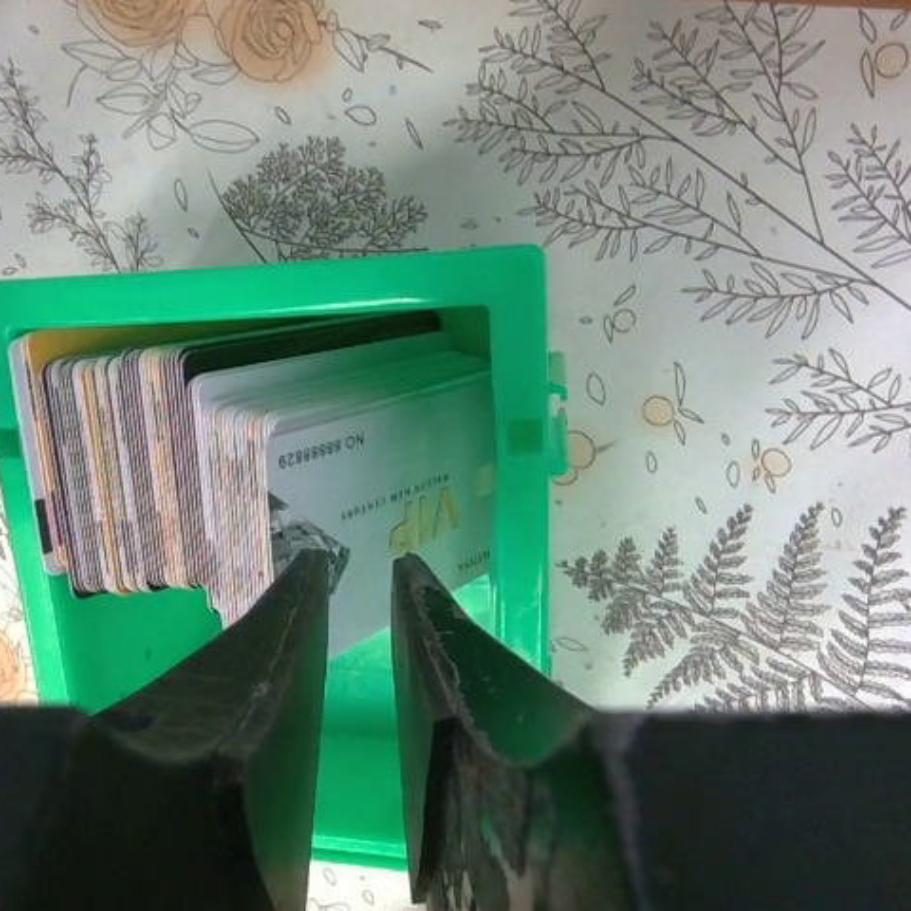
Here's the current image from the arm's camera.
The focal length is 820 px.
- fingertip distance (the green plastic bin located at <111, 640>) (inches): 4
